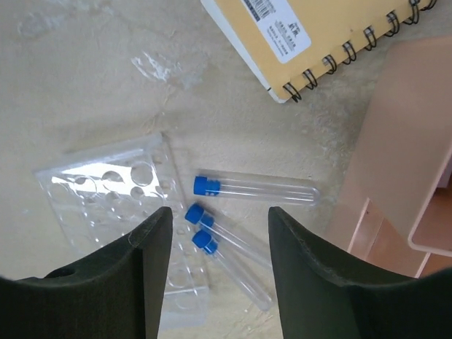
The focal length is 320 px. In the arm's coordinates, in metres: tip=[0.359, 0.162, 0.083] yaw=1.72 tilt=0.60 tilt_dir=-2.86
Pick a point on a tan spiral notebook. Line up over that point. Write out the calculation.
Tan spiral notebook: at (293, 36)
Going straight down, the gripper lands at: (230, 171)
Error right in the image ~ 0.036 m
Error up in the image ~ 0.083 m
Image right, in the arm's axes = (cos(yaw), sin(yaw)) = (cos(1.72), sin(1.72)) = (-0.149, 0.989)
Image up, in the arm's axes = (-sin(yaw), cos(yaw)) = (-0.989, -0.149)
Move = error right * image right + error up * image up = 0.036 * (-0.149, 0.989) + 0.083 * (-0.989, -0.149) = (-0.087, 0.023) m
New position = tip + move = (0.359, 0.162) + (-0.087, 0.023) = (0.272, 0.185) m
Length of the move = sqrt((-0.087)**2 + 0.023**2) = 0.090 m
Lined up before the move (within 0.02 m)? 0.090 >= 0.02, so no
